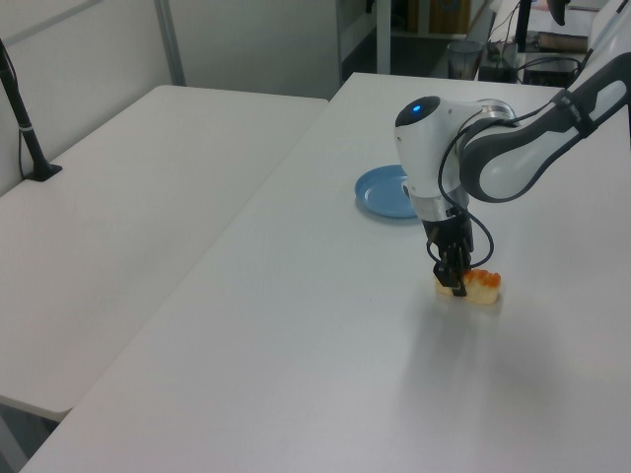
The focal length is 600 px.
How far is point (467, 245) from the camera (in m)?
1.021
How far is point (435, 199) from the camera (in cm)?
90.3
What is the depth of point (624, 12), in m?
0.741
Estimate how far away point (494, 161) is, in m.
0.771
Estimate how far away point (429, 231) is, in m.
0.963
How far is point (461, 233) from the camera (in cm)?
95.2
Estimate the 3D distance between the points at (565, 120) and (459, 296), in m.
0.380
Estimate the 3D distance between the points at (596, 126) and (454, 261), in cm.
31.8
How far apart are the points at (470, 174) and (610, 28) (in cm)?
24.5
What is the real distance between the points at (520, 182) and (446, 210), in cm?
15.1
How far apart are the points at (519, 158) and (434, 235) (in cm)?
22.7
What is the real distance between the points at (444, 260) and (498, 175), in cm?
23.1
